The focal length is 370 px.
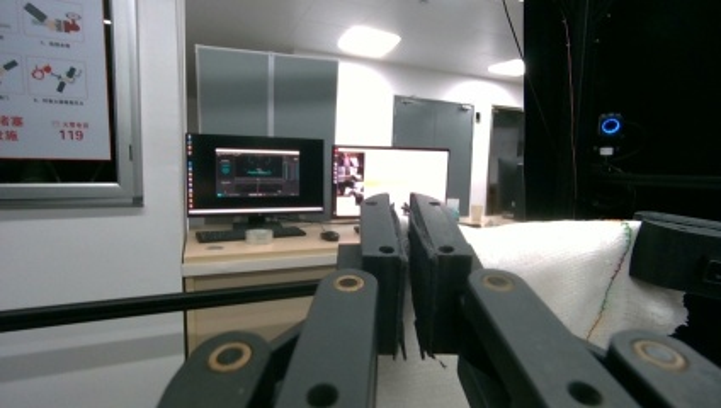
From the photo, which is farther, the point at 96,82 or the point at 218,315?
the point at 218,315

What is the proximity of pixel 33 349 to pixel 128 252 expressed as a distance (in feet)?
1.19

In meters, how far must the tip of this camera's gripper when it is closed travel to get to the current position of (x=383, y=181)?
1.74

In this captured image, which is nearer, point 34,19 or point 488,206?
point 34,19

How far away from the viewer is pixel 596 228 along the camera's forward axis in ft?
0.53

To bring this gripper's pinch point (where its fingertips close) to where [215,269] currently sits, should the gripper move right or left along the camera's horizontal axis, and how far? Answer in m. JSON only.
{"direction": "left", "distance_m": 0.493}

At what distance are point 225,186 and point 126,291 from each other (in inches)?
24.10

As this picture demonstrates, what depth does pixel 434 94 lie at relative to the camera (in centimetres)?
557.2

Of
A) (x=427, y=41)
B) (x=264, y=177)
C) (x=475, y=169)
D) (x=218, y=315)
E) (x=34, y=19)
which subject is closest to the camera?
(x=34, y=19)

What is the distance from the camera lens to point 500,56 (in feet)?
16.90

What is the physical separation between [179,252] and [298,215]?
788 millimetres

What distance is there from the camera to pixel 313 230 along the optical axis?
170.4 centimetres

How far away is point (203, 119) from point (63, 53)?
0.76m

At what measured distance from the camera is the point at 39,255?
103.9 centimetres

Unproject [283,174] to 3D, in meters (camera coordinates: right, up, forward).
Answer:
(-0.362, 0.139, 1.716)

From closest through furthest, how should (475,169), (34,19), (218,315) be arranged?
(34,19), (218,315), (475,169)

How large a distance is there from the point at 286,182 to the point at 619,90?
1407 mm

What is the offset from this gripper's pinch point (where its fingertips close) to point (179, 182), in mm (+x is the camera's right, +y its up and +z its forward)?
(-596, 77, 1073)

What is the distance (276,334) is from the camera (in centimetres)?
138.2

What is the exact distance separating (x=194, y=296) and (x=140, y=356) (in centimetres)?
44.4

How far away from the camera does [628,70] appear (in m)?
1.35

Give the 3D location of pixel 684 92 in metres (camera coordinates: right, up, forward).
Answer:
(1.078, 0.372, 1.222)

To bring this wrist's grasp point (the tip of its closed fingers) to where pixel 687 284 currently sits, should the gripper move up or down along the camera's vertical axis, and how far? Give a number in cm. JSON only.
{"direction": "down", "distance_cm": 2.3}

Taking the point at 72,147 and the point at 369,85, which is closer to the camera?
the point at 72,147

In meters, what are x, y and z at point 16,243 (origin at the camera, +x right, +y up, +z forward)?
(-0.955, -0.110, 1.015)

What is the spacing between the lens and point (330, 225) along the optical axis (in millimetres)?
1843

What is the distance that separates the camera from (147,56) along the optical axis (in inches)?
43.11
